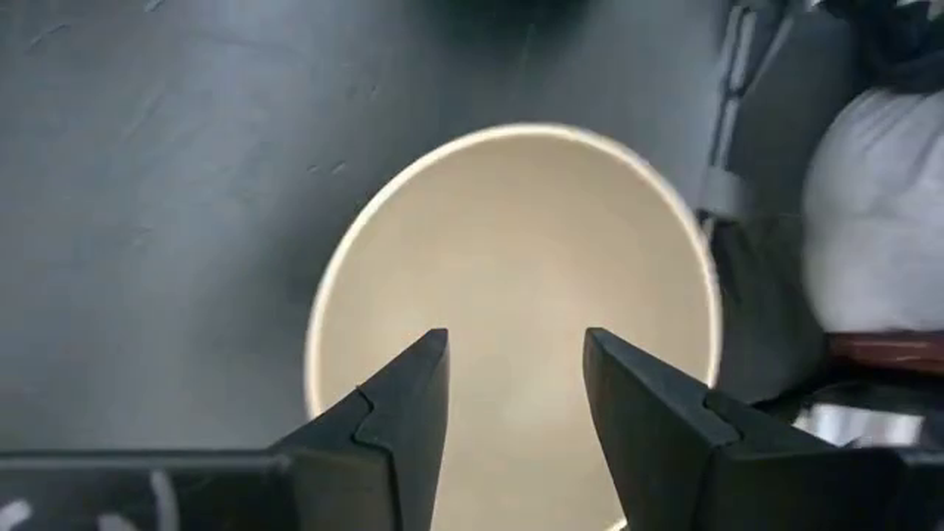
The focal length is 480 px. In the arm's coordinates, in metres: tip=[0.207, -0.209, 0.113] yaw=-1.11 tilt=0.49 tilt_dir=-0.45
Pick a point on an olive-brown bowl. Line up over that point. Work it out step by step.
Olive-brown bowl: at (516, 317)
Going straight down, the gripper lands at: (405, 302)
Gap right in the picture ≈ 0.055 m
Gap up in the picture ≈ -0.011 m
Picture right, in the arm's axes = (cos(yaw), sin(yaw)) = (cos(-1.11), sin(-1.11)) = (0.445, -0.896)
Picture up, in the arm's axes = (-sin(yaw), cos(yaw)) = (0.896, 0.445)
Move = gap right × picture right + gap up × picture up = 0.055 × (0.445, -0.896) + (-0.011) × (0.896, 0.445) = (0.015, -0.054) m
New position = tip + move = (0.207, -0.209) + (0.015, -0.054) = (0.222, -0.263) m
Length of the move = √(0.015² + (-0.054)²) = 0.056 m
Already lined up (within 0.02 m)? 0.056 ≥ 0.02, so no
